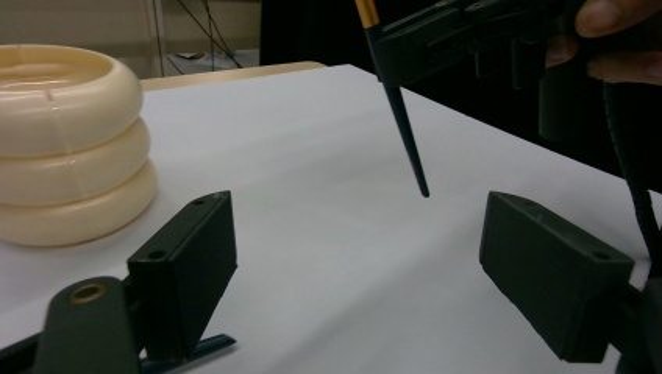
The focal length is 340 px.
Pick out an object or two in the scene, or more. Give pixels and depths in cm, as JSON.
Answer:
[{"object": "cream ringed holder", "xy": [66, 147], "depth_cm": 17.5}, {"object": "black-handled brush", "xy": [402, 117], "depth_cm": 17.4}]

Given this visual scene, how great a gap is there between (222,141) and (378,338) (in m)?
0.248

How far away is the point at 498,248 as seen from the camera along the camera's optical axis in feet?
0.306

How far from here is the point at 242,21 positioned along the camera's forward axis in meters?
1.638

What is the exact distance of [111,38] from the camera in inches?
53.14

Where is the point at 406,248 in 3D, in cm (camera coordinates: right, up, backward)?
(5.8, -4.7, -26.0)

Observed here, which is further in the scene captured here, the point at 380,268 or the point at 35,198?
the point at 380,268

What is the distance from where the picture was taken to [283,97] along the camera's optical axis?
46.6cm

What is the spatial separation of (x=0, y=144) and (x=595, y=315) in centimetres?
23.8

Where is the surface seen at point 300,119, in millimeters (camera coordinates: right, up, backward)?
(-38, 84, -419)

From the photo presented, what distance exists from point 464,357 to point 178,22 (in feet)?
5.549

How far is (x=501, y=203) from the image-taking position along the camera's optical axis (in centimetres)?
9.1

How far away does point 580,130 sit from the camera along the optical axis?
0.702 feet

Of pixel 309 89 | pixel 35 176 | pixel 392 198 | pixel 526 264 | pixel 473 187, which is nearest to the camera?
pixel 526 264

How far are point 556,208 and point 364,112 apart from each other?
0.830 ft

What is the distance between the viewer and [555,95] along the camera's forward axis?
20.6 cm

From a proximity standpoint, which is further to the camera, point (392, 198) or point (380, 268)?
point (392, 198)

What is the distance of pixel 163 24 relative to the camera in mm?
1438
